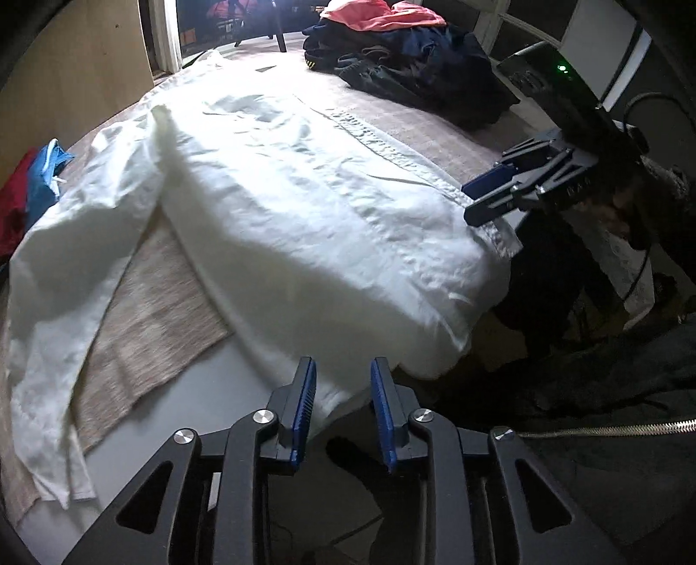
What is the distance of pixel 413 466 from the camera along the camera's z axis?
0.208 ft

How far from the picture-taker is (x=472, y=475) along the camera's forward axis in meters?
0.063

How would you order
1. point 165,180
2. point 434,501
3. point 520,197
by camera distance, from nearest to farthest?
point 434,501 → point 520,197 → point 165,180

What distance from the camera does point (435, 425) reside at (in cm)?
7.0

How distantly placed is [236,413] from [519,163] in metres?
0.267

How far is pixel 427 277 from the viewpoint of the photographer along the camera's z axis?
0.143m

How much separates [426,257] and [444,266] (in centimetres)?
1.2

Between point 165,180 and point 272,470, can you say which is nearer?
point 272,470

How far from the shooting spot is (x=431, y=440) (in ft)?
0.212

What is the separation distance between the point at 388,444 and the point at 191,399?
0.144m

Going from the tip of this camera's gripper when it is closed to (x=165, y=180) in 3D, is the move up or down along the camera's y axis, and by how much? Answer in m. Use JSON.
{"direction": "up", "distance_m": 0.144}

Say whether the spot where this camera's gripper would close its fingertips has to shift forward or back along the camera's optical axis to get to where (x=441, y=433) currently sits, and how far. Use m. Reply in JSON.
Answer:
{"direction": "back", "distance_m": 0.064}

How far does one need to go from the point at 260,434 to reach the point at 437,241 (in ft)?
0.465

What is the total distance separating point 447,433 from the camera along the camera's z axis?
66 mm

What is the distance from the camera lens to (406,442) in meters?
0.069

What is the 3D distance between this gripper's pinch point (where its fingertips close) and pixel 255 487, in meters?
0.086

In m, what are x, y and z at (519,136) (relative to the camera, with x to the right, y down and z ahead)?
(0.361, -0.329, 0.391)

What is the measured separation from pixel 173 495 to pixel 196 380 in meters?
0.131

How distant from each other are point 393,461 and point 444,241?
132 mm

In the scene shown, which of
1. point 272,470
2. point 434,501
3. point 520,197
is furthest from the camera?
point 520,197

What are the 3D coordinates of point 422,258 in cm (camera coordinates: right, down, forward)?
(4.5, -2.1, 14.9)

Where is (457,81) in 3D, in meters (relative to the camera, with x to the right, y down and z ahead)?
(0.169, -0.321, 0.278)

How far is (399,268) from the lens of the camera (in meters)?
0.144

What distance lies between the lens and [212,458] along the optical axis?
0.060 metres

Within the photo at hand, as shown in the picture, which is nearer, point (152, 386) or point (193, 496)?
point (193, 496)

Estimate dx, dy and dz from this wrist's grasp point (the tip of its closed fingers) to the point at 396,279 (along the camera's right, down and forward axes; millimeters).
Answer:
(28, -43, 10)

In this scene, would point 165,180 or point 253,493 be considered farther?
point 165,180
